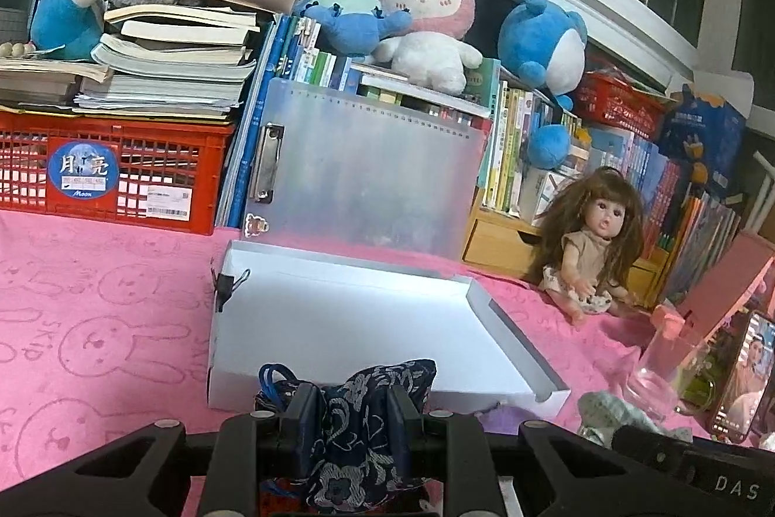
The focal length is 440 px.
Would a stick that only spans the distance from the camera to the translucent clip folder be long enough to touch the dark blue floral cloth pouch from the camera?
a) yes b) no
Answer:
a
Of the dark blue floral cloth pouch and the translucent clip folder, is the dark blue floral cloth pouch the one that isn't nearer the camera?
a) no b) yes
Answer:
a
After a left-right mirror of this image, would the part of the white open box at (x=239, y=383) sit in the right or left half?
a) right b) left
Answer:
a
